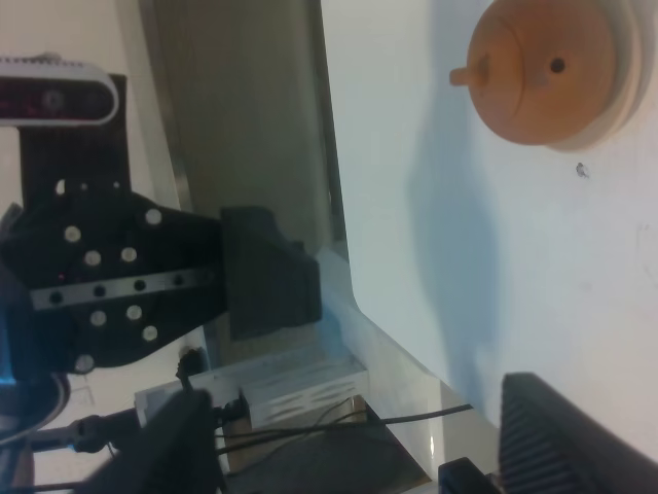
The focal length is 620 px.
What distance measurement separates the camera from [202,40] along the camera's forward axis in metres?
1.203

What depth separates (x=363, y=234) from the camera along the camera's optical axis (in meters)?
0.764

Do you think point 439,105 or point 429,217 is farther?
point 429,217

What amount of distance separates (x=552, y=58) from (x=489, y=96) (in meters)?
0.044

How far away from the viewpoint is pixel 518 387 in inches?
4.25

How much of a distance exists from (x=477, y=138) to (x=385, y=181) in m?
0.187

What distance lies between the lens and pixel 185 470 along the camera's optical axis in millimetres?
97

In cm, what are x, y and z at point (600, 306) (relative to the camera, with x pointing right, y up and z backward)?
(18.0, -3.6, -41.1)

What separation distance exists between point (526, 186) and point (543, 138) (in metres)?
0.098

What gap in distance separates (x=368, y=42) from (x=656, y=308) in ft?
1.329

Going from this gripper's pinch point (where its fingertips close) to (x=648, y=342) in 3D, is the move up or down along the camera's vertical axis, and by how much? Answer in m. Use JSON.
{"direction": "down", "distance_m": 0.025}

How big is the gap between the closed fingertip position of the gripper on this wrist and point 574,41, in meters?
0.281

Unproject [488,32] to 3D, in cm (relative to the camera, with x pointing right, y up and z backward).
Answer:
(9.4, 12.7, -36.3)

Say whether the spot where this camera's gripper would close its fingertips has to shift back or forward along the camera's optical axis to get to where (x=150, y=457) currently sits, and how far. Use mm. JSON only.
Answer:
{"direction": "back", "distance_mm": 30}

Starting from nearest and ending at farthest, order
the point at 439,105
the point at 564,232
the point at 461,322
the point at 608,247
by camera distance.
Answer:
the point at 608,247 → the point at 564,232 → the point at 439,105 → the point at 461,322

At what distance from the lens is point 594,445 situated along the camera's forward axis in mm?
88

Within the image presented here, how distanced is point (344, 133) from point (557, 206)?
0.373 m

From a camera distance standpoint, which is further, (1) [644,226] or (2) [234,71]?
(2) [234,71]

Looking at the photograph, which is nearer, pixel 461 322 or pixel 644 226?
pixel 644 226

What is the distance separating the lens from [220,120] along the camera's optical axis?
4.216 feet

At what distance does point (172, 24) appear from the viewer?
1.163 meters

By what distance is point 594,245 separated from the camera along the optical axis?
406 mm

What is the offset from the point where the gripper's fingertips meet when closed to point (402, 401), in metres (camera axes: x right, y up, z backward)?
(0.100, -0.178, -0.740)

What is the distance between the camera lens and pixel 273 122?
133.2 centimetres

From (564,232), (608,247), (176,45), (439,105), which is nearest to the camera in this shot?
(608,247)

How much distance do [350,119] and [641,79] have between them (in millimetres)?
420

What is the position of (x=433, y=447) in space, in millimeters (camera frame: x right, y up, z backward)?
(133, -245, -780)
